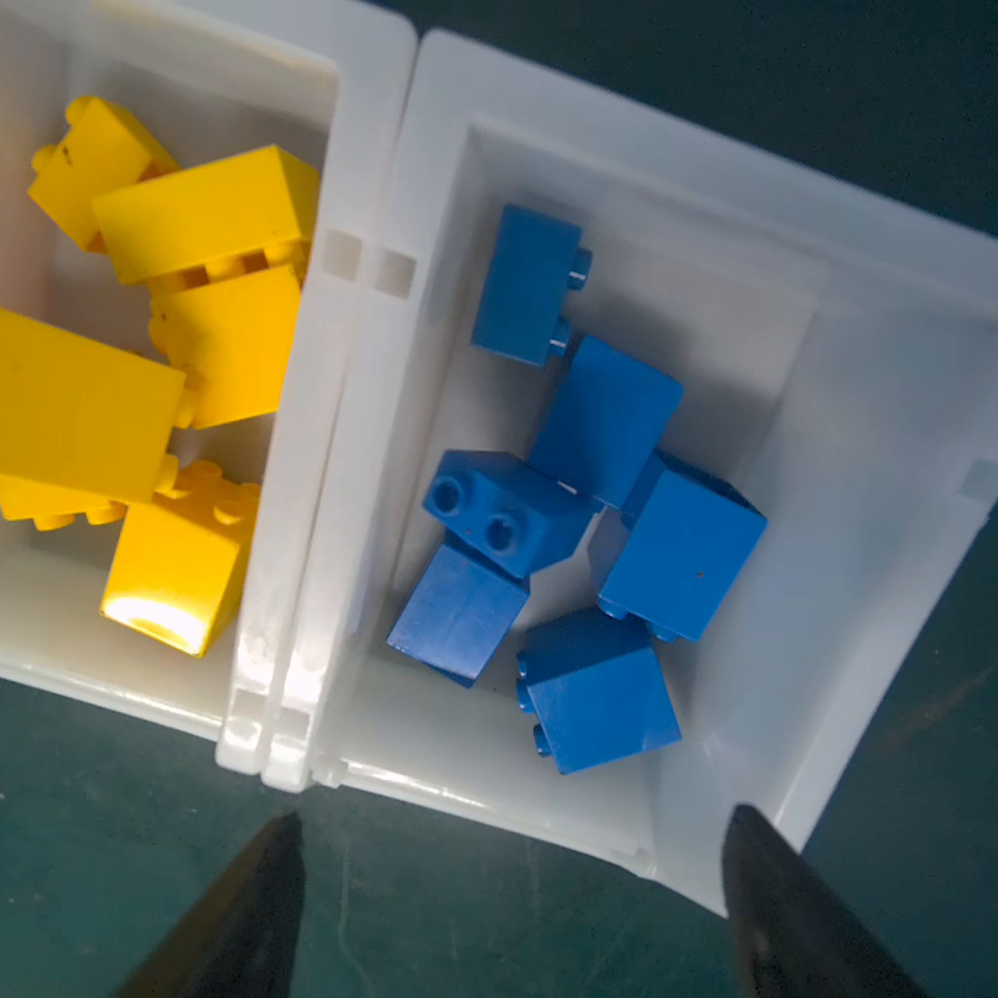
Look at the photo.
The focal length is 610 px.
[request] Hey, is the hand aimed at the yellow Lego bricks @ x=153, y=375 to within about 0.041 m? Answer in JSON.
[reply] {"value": false}
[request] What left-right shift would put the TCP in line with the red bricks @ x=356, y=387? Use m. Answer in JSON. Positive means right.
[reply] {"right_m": null}
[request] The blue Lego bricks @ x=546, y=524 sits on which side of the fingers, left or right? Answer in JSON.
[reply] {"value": "right"}
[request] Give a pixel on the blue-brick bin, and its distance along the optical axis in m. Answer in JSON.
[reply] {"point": [894, 422], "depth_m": 0.131}
